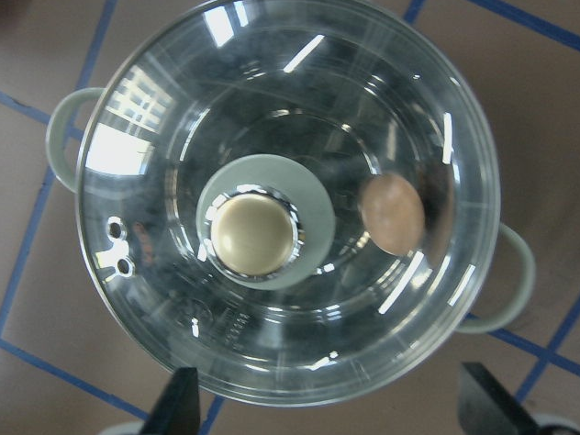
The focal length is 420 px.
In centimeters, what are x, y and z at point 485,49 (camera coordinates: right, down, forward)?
(15.4, -13.4, 33.2)

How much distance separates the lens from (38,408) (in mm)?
450

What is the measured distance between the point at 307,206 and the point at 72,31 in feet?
1.023

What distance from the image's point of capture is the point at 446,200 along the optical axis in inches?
10.02

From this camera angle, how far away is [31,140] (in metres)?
0.401

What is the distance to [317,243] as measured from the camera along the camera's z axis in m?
0.207

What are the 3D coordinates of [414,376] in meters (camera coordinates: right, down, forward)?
(0.114, 0.145, 0.386)

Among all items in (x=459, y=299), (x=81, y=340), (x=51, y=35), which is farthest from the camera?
(x=81, y=340)

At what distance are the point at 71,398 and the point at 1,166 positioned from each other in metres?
0.245

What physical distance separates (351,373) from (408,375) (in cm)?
15.6

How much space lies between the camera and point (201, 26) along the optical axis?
236 millimetres

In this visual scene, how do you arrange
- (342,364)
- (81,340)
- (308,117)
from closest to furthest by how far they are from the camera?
(342,364)
(308,117)
(81,340)

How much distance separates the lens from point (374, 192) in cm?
29.6

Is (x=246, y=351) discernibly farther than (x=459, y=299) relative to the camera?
Yes

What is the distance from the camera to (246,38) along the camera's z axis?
0.827ft

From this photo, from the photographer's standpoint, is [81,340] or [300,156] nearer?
[300,156]

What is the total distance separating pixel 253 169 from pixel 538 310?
29.7 cm

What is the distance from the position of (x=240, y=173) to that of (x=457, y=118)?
12.0cm

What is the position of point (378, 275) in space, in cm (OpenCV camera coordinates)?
(6.6, 4.4, 31.7)

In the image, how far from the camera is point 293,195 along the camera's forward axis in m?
0.200

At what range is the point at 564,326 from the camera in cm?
36.0

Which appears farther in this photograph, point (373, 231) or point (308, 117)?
point (308, 117)

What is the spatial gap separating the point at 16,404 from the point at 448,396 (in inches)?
17.42
